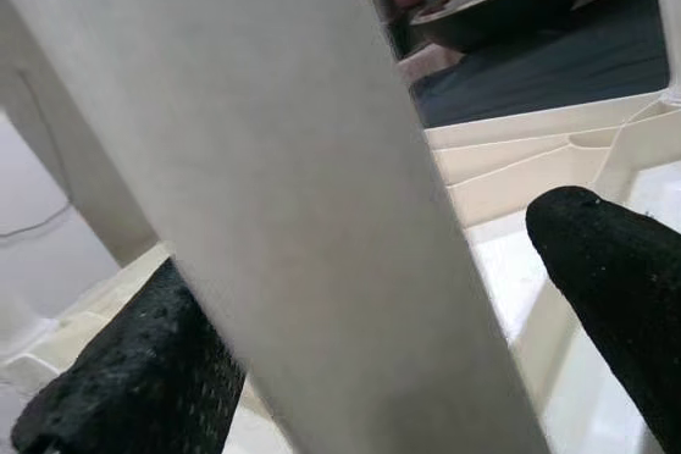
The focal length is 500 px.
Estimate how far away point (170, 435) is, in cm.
6.1
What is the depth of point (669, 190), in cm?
27.8
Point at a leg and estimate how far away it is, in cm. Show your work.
Position in the image: (282, 171)
Endpoints: (157, 232), (417, 124)
Span in pixels = √((417 - 157)² + (232 - 124)²) = 282 px
Physical span ≈ 3.6 cm
Depth = focal length × physical span / span in pixels = 500 × 3.6 / 282 = 6.4 cm
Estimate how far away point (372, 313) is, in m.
0.061
